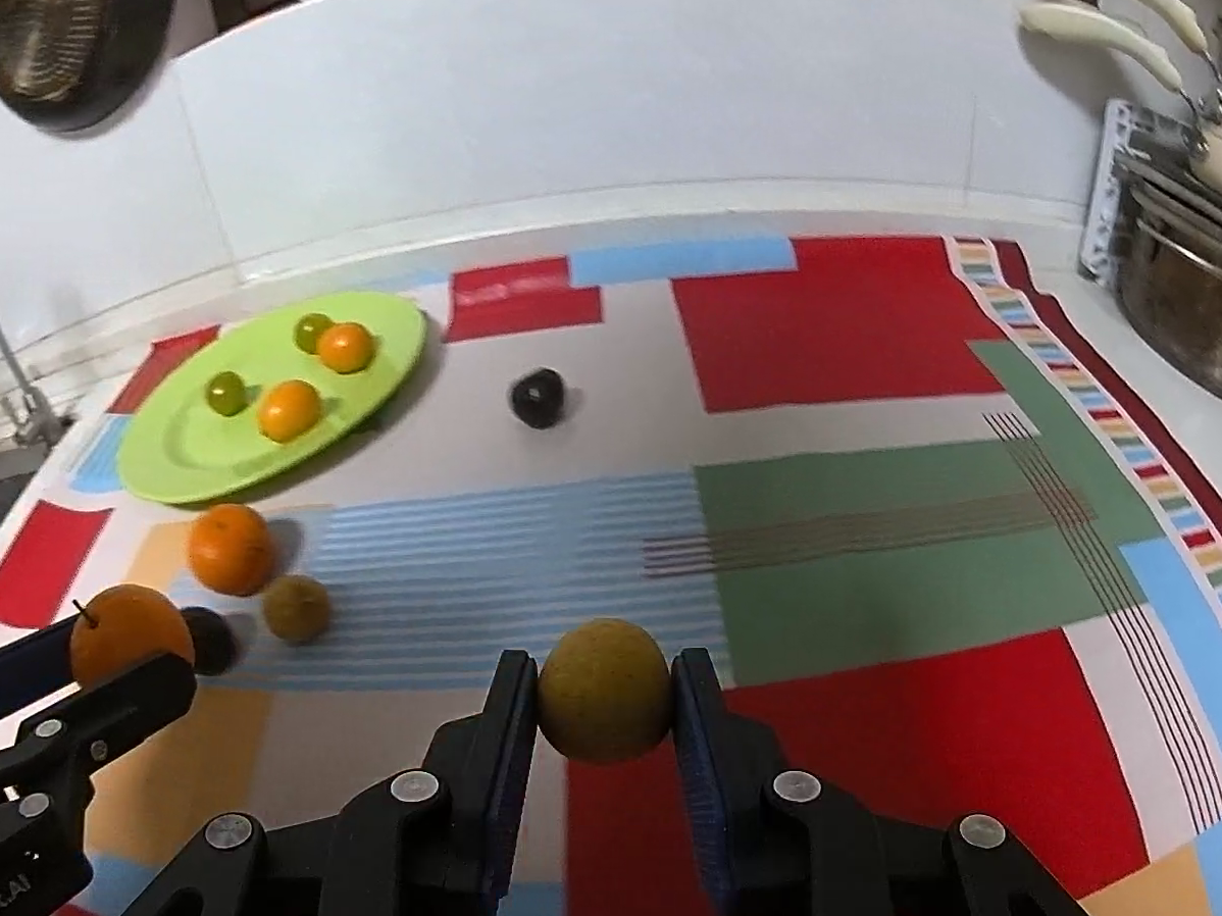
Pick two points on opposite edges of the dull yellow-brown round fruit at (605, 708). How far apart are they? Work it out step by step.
Actual size: about 2.7 cm
Edge pixels: (605, 618), (605, 764)
Size in pixels = 764 - 618 = 146 px
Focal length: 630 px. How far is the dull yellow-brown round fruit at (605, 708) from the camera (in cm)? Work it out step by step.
Depth = focal length * actual size / size in pixels = 630 * 2.7 / 146 = 11.7 cm
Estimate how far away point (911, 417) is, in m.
0.29
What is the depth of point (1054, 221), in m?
0.39
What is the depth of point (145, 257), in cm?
41.0
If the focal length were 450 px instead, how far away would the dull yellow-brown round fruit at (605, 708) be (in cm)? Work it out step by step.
Depth = focal length * actual size / size in pixels = 450 * 2.7 / 146 = 8.3 cm
